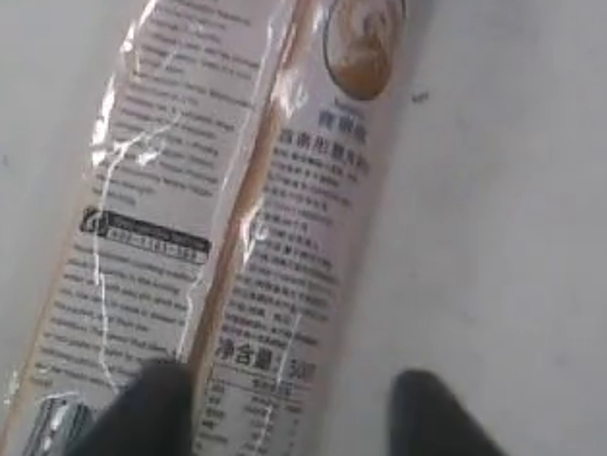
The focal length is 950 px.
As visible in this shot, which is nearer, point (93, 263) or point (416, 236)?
point (93, 263)

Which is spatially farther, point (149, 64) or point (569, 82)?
point (569, 82)

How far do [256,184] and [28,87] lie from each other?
0.084 meters

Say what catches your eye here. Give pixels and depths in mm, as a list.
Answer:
- noodle pack (240, 205): 296 mm
- round emblem (360, 28): 315 mm

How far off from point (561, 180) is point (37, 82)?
19.5 centimetres

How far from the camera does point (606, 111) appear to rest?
1.225 ft

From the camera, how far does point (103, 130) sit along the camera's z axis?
29.8 centimetres

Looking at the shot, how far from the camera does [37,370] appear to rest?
0.282 metres

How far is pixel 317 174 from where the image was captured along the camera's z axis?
1.006 feet

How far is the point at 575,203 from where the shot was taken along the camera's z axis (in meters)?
0.363

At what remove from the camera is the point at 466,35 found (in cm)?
36.1

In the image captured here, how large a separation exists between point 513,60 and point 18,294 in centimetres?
20.1

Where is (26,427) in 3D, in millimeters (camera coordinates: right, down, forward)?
(-80, 57, 278)

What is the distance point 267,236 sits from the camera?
29.8cm

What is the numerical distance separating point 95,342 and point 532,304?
161 millimetres

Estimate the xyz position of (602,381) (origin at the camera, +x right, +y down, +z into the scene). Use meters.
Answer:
(0.110, 0.056, 0.356)

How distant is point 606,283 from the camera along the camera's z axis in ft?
1.188

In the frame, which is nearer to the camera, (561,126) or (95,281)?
(95,281)
